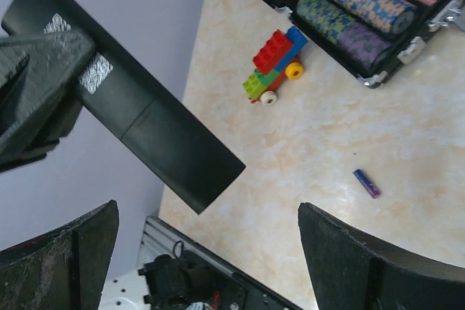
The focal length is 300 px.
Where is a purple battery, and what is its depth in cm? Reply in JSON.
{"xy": [368, 185], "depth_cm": 38.2}
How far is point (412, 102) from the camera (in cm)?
36.3
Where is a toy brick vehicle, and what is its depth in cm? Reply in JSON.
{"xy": [277, 63], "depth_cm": 47.9}
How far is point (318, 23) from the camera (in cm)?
43.1
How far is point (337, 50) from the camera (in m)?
0.415
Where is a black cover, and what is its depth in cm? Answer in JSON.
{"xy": [133, 105], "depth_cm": 15.4}
